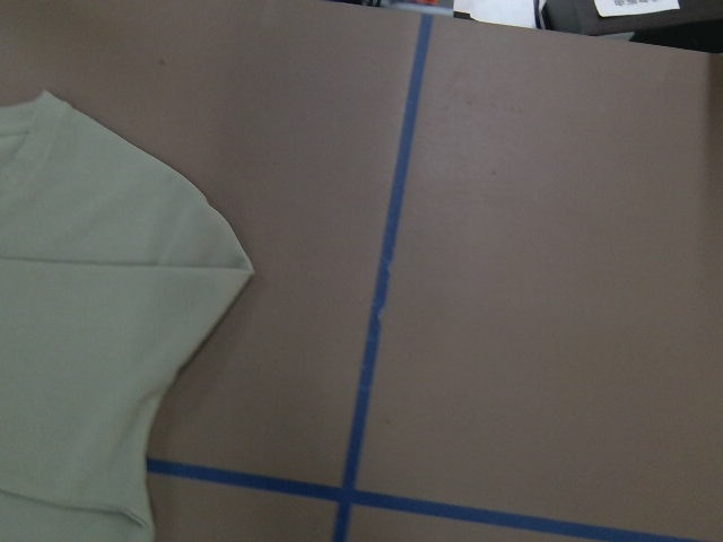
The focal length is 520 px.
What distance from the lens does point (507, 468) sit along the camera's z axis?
0.39 metres

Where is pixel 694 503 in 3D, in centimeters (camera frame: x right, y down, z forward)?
(24.4, 17.2, 38.2)

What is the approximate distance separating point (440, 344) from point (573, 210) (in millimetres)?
154

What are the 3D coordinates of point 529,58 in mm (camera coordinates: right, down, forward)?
(141, -180, 444)

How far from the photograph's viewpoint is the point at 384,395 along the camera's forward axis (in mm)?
394

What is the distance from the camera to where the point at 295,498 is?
0.38m

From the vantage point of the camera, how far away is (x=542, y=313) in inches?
15.98

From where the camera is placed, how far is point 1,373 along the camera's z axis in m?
0.39

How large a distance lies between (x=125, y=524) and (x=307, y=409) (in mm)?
152

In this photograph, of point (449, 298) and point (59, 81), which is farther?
point (59, 81)

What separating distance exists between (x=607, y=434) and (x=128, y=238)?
397 mm

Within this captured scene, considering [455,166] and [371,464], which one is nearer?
[371,464]

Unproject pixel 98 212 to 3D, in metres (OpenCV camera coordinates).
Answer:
(-0.210, -0.045, 0.416)

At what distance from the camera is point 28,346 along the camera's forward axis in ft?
1.30

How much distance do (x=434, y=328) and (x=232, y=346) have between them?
15.6cm

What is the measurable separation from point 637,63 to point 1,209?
53.8 centimetres

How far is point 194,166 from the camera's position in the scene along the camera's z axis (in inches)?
16.73

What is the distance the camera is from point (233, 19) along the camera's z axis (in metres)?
0.45

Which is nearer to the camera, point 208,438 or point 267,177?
point 208,438

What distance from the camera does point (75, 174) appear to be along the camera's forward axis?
42.1 cm

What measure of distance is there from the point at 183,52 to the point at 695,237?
449 mm
